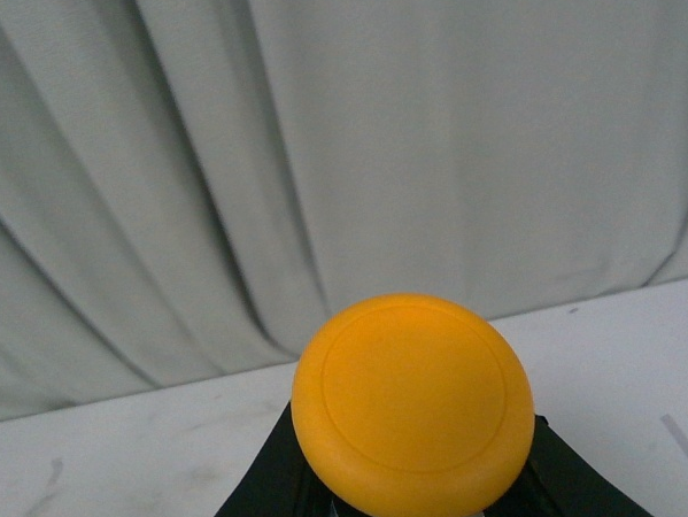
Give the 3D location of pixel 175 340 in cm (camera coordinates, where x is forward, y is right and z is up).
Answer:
(46.9, -17.5, -8.5)

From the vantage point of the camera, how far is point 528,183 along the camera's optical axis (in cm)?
37.3

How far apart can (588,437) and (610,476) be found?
3.4cm

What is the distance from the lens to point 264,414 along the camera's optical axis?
0.466m

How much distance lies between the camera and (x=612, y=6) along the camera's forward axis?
0.957ft

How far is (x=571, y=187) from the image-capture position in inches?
14.91

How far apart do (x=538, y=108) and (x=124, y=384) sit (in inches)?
19.76

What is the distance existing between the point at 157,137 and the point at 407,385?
31.3cm

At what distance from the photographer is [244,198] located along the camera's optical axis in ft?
1.179

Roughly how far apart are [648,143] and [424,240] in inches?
7.43

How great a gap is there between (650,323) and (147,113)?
481 mm

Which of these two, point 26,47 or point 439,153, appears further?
point 439,153

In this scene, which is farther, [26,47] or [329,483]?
[26,47]

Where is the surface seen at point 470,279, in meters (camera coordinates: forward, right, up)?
(0.441, 0.121, -0.020)

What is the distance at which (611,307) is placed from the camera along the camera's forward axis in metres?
0.470

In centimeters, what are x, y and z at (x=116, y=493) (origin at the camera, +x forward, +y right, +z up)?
(43.4, -22.1, -22.8)

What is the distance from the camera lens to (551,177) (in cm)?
37.1

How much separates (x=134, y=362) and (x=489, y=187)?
0.400 metres

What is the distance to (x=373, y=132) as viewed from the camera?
334 mm

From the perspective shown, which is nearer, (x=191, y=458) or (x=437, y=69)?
(x=437, y=69)

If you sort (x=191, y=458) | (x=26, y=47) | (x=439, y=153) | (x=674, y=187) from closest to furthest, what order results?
(x=26, y=47) < (x=439, y=153) < (x=674, y=187) < (x=191, y=458)

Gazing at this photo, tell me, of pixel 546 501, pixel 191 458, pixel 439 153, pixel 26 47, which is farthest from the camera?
pixel 191 458

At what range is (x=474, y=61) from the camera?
1.016 ft
